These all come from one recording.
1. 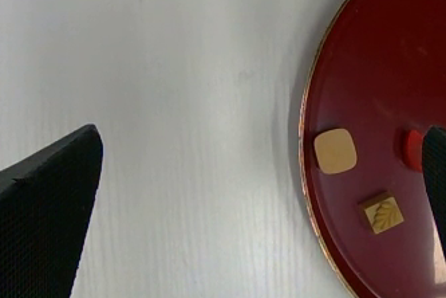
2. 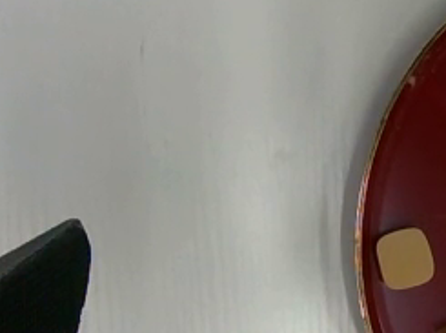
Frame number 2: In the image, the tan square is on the right.
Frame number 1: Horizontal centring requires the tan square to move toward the left.
